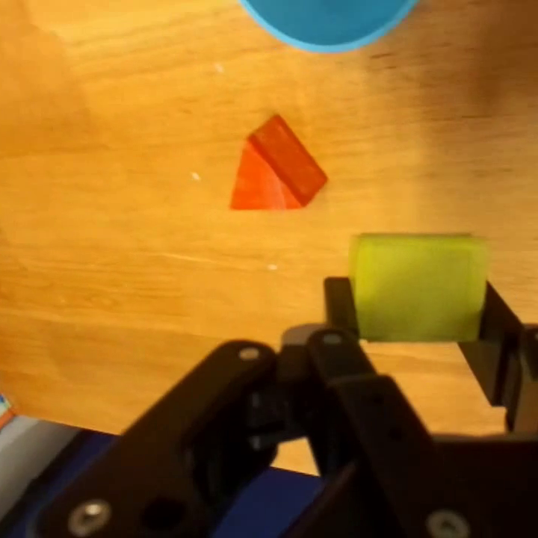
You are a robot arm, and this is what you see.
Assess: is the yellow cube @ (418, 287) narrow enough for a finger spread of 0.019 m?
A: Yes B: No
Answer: B
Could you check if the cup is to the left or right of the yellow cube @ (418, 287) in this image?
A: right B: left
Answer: B
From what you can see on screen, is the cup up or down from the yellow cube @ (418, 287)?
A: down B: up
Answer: B
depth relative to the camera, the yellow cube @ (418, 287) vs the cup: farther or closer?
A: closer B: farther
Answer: A
